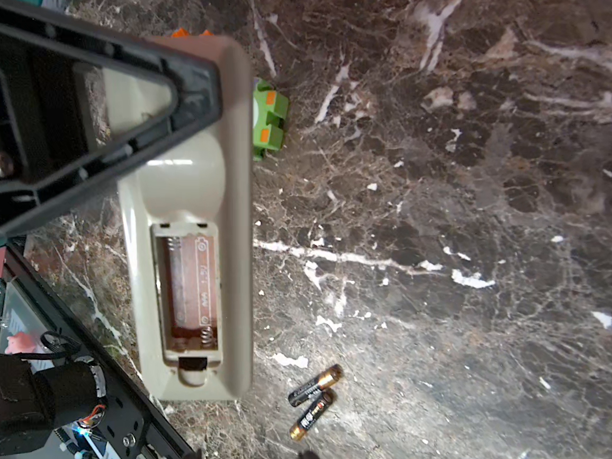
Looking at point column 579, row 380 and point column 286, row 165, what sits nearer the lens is point column 579, row 380.
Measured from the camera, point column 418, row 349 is 23.4 centimeters away.
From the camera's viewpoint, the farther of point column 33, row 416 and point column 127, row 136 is point column 33, row 416.
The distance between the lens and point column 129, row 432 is 34.7 centimeters.
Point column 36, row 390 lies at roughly 30.8 centimeters from the camera.
